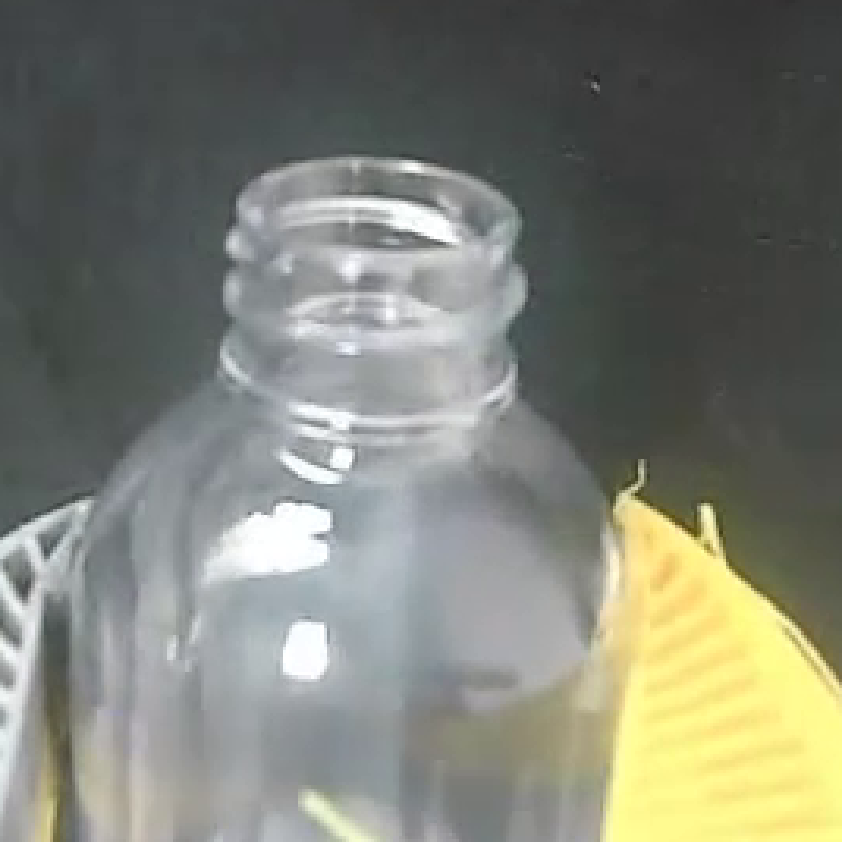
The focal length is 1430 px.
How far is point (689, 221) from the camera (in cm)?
19.3
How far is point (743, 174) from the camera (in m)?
0.191
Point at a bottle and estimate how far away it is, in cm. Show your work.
Location: (344, 695)
Edges: (73, 634), (604, 634)
Size in pixels = 604 - 73 = 531 px
Real size ≈ 4.0 cm
Depth = focal length × real size / size in pixels = 1430 × 4.0 / 531 = 10.8 cm
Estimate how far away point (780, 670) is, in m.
0.106
